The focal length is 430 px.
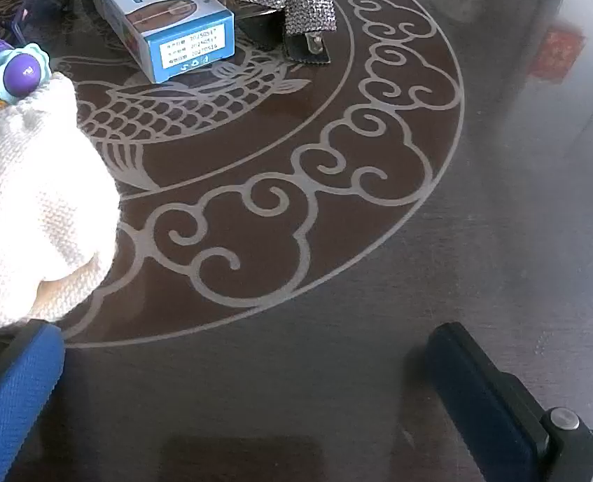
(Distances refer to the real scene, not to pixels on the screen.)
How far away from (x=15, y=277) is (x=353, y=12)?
232 mm

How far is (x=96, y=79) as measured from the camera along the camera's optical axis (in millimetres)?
181

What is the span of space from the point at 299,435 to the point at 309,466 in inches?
0.40

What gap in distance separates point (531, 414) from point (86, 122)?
0.189 m

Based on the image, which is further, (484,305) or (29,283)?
(484,305)

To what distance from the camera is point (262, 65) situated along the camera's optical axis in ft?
0.643

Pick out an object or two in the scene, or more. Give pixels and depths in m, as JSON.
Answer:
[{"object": "shiny worktop", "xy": [585, 175], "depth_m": 0.186}]

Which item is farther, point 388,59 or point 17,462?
point 388,59

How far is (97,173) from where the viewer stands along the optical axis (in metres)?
0.113

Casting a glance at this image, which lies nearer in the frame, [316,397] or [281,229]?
[316,397]

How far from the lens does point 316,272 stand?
144mm

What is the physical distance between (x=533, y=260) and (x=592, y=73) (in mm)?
197

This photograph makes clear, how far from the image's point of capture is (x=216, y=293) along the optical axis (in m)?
0.136

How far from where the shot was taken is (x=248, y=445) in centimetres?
11.3

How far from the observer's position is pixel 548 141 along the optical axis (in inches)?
7.64

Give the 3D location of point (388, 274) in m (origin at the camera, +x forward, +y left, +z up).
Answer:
(0.146, -0.032, -0.012)

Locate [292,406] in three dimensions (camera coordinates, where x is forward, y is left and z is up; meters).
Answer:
(0.120, 0.000, -0.049)

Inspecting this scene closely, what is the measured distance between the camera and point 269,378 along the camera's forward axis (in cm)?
12.4
